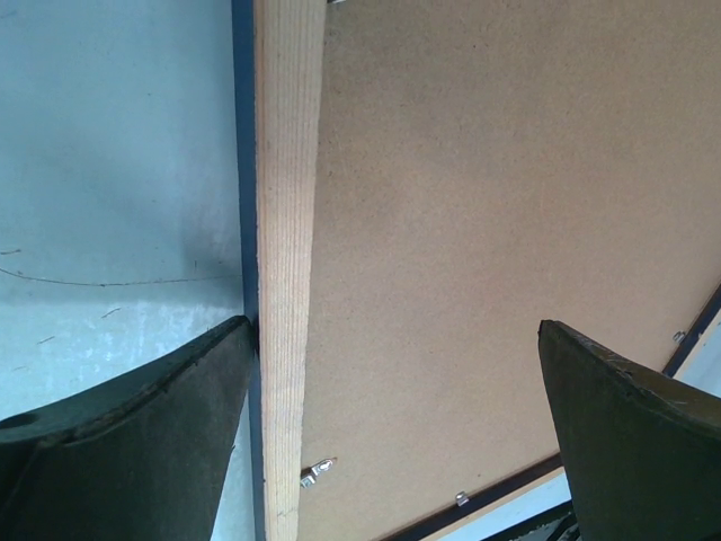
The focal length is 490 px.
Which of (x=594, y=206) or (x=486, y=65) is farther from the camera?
(x=594, y=206)

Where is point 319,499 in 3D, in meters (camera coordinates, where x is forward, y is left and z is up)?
(0.235, 0.019, -0.111)

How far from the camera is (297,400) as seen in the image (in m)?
0.17

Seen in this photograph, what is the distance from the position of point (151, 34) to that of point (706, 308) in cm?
37.2

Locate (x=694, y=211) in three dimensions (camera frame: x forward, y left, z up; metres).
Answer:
(0.237, -0.175, 0.031)

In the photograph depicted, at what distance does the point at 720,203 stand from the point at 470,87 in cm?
19.7

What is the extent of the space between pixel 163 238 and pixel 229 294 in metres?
0.03

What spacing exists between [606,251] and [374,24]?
0.534ft

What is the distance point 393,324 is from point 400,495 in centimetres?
14.4

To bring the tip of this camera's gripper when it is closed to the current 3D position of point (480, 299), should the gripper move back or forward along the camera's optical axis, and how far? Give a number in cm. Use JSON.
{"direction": "forward", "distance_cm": 5.0}

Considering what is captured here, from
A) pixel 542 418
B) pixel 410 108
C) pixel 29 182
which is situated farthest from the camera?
pixel 542 418

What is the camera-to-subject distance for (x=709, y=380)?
0.46 meters

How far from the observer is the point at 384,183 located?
5.71 inches

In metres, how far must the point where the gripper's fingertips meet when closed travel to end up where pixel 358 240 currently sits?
0.03

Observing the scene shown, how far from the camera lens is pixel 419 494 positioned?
28.8 centimetres

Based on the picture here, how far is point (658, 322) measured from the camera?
0.987ft

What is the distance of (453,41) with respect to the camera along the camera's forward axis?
128mm

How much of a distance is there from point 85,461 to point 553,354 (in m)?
0.11

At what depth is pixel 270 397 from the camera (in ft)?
0.54

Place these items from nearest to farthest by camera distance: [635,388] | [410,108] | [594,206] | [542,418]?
1. [635,388]
2. [410,108]
3. [594,206]
4. [542,418]

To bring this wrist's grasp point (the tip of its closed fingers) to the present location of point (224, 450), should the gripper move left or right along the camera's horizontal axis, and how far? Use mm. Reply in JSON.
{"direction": "left", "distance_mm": 45}

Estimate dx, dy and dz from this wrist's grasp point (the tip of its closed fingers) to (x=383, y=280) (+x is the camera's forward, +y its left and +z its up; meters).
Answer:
(0.019, 0.005, 0.015)

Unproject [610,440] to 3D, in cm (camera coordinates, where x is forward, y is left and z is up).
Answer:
(9.2, -5.0, -3.4)

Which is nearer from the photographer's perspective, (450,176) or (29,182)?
(29,182)

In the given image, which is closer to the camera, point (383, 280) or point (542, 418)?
point (383, 280)

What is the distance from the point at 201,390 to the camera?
0.352 feet

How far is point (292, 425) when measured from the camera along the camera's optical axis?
0.594 ft
